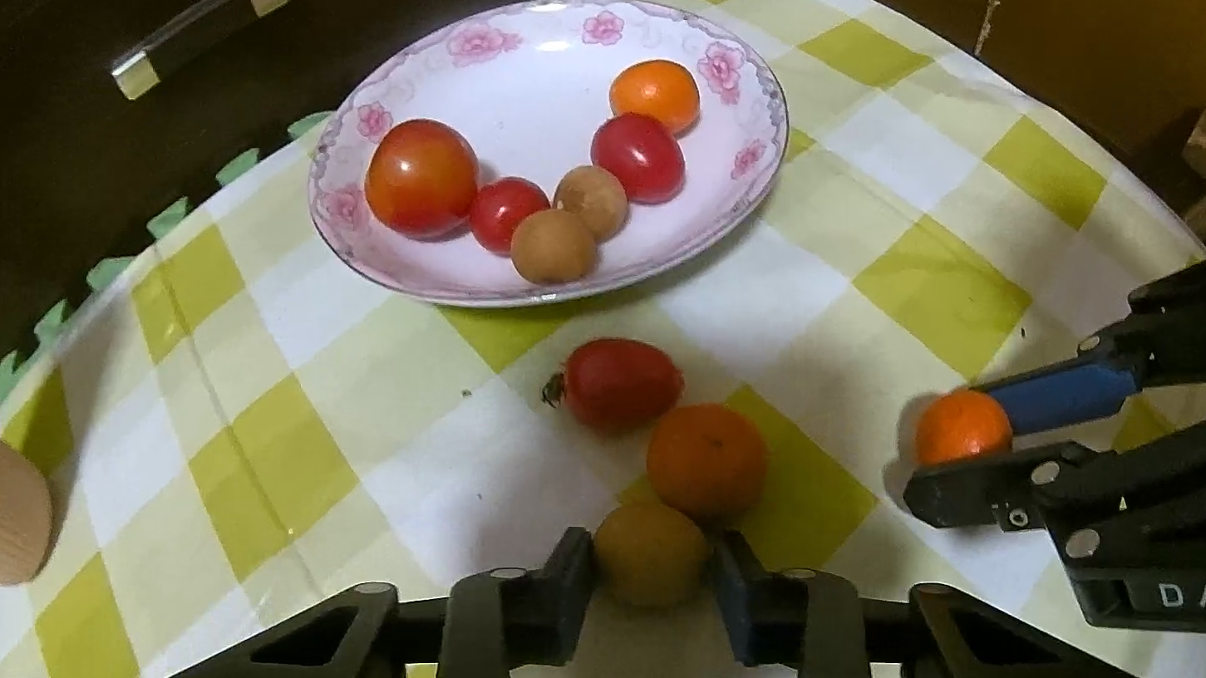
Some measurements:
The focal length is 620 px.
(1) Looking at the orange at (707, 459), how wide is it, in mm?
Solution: 32 millimetres.
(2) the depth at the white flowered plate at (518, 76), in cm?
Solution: 25.4 centimetres.
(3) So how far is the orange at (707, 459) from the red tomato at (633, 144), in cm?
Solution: 11.4 centimetres.
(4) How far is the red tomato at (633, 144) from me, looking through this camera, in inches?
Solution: 8.0 inches.
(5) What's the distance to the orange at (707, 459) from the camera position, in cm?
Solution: 16.0 centimetres.
